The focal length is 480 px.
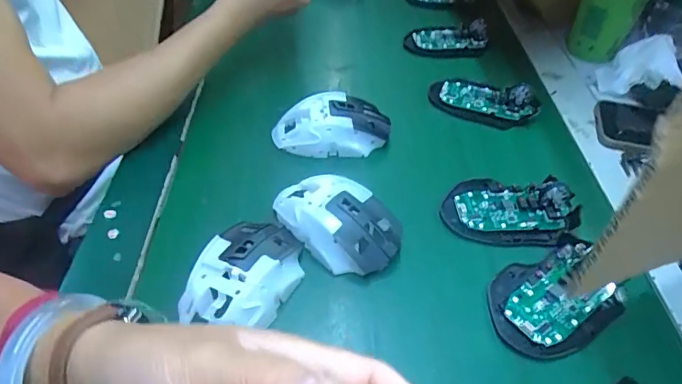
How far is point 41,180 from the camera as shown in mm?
414

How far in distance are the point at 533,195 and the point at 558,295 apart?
0.10 metres

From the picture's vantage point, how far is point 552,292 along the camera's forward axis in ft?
1.16

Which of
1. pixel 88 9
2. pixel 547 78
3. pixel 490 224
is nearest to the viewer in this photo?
pixel 490 224

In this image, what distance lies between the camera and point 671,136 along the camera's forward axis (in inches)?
9.07

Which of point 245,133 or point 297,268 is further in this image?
point 245,133

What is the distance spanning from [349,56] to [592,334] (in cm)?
55.4

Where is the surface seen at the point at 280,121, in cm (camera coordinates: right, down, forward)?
(-6.1, -7.1, 48.1)

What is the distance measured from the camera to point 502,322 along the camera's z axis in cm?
34.4

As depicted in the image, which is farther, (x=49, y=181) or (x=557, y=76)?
(x=557, y=76)

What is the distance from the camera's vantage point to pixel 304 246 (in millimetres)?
382

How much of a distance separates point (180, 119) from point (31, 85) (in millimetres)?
132

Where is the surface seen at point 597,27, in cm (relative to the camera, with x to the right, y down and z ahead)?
(31.1, -19.9, 57.3)

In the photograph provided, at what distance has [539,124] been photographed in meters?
0.51

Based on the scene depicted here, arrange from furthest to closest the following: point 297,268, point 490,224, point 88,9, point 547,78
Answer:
1. point 88,9
2. point 547,78
3. point 490,224
4. point 297,268

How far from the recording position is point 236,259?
34.0 centimetres

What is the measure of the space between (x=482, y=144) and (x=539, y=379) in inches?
11.03

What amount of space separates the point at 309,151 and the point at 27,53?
0.25 metres

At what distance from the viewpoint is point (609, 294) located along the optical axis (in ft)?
1.17

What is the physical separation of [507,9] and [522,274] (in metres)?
0.37

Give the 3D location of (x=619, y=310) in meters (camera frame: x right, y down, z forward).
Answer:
(0.209, 0.089, 0.355)

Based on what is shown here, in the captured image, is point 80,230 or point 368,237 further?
point 80,230

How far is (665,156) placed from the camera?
23.6 centimetres
